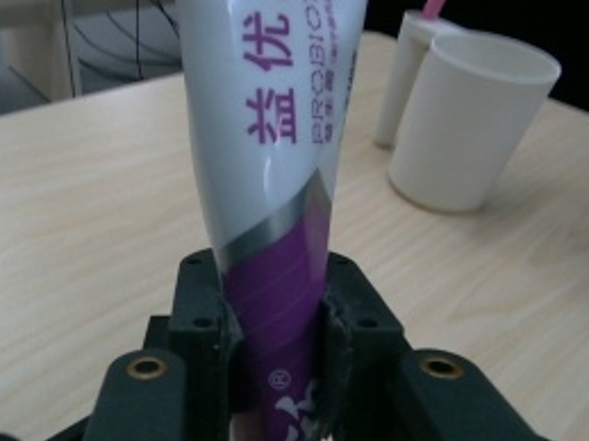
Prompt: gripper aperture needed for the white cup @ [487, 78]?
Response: 0.070m.

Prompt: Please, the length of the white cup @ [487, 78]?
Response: 0.120m.

